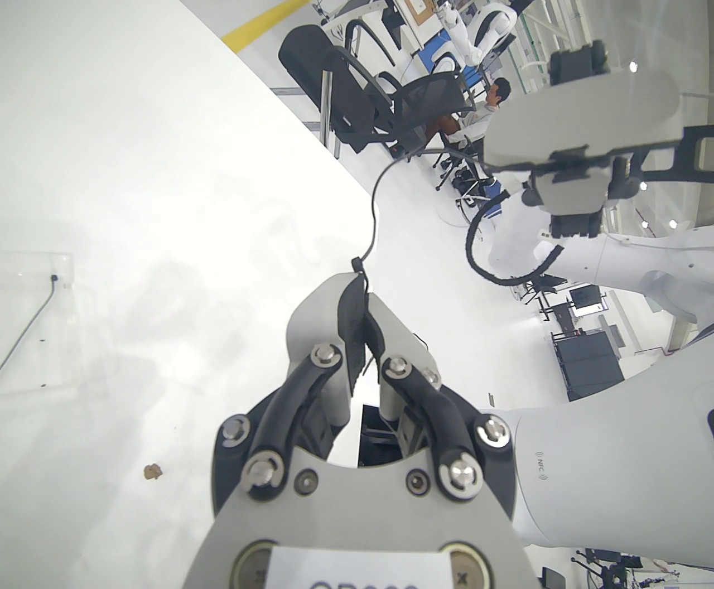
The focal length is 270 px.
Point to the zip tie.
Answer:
(357, 263)

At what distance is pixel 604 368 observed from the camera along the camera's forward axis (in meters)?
4.152

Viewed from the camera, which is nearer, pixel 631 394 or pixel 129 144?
pixel 129 144

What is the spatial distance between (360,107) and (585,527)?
1.373 metres

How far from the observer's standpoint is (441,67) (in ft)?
6.511

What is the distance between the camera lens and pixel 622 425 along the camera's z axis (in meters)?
0.320

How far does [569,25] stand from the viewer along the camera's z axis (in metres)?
3.639

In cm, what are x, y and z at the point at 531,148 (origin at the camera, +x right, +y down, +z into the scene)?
(5.5, -4.8, 8.5)

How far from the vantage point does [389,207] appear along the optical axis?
2394 millimetres

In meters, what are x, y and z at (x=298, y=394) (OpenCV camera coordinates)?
(-0.019, 0.030, 0.079)

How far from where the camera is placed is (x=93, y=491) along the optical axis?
171mm

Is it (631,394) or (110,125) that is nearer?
(110,125)

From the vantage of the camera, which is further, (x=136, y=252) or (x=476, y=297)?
(x=476, y=297)

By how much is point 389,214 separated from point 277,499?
242.7 cm

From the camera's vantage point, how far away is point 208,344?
266mm

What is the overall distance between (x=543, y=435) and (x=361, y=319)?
444mm

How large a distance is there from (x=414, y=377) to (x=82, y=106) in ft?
1.263

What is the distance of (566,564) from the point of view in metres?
2.722
